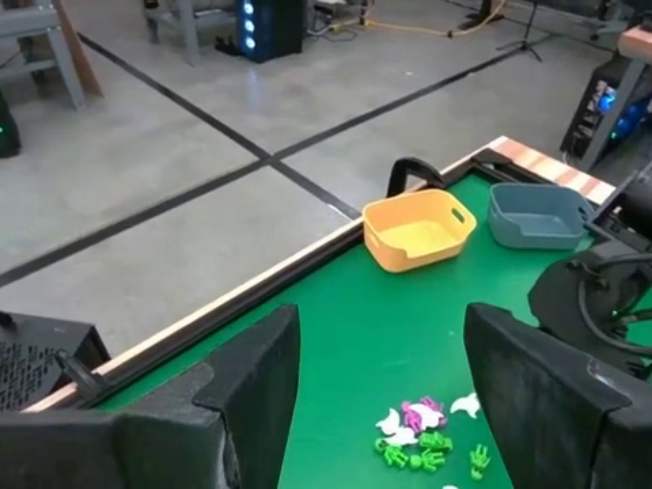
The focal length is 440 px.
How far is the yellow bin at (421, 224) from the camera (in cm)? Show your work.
Real size: about 16.9 cm
Edge pixels: (365, 243), (470, 214)
Apparent size = sqrt((470 - 365)^2 + (243 - 214)^2) = 109 px
Depth = focal length * real size / apparent size = 440 * 16.9 / 109 = 68.2 cm
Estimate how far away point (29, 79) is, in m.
3.136
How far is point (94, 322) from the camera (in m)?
1.649
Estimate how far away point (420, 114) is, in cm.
314.3
